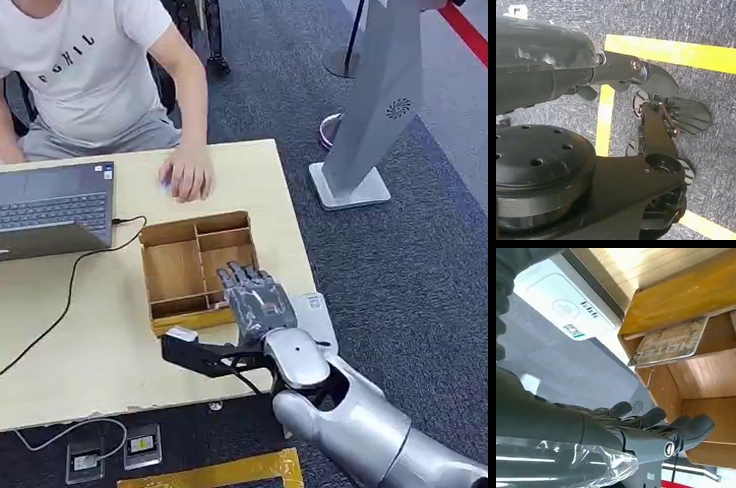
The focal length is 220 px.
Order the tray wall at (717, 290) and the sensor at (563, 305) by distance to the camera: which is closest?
the tray wall
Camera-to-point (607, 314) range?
approximately 0.239 m
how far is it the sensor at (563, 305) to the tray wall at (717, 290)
approximately 0.164 m
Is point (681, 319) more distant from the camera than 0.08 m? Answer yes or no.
yes
